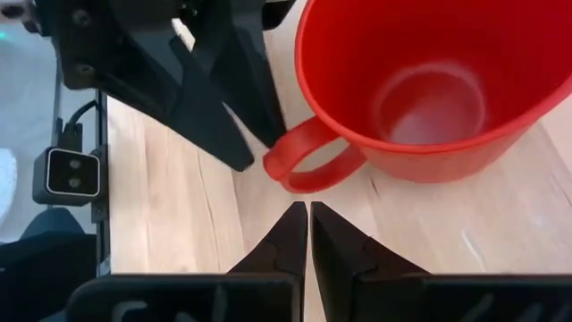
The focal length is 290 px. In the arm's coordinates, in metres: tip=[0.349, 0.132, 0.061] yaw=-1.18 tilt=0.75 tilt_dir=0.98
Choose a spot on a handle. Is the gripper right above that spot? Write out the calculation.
Handle: pixel (310, 135)
Going straight down, the gripper lands at: (359, 220)
Gap right in the image ≈ 0.003 m
Gap up in the image ≈ 0.028 m
Image right, in the arm's axes = (cos(yaw), sin(yaw)) = (cos(-1.18), sin(-1.18)) = (0.381, -0.925)
Image up, in the arm's axes = (-sin(yaw), cos(yaw)) = (0.925, 0.381)
Move = gap right × image right + gap up × image up = 0.003 × (0.381, -0.925) + 0.028 × (0.925, 0.381) = (0.027, 0.008) m
Target = tip + move = (0.349, 0.132) + (0.027, 0.008) = (0.376, 0.140) m
Length of the move = √(0.027² + 0.008²) = 0.028 m
Lined up (within 0.02 m)? 0.028 ≥ 0.02, so no
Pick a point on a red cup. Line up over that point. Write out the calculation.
Red cup: pixel (432, 76)
Going straight down, the gripper lands at: (359, 220)
Gap right in the image ≈ 0.049 m
Gap up in the image ≈ 0.077 m
Image right, in the arm's axes = (cos(yaw), sin(yaw)) = (cos(-1.18), sin(-1.18)) = (0.381, -0.925)
Image up, in the arm's axes = (-sin(yaw), cos(yaw)) = (0.925, 0.381)
Move = gap right × image right + gap up × image up = 0.049 × (0.381, -0.925) + 0.077 × (0.925, 0.381) = (0.090, -0.016) m
Target = tip + move = (0.349, 0.132) + (0.090, -0.016) = (0.439, 0.116) m
Length of the move = √(0.090² + (-0.016)²) = 0.091 m
Lined up before moving (within 0.02 m)? 0.091 ≥ 0.02, so no
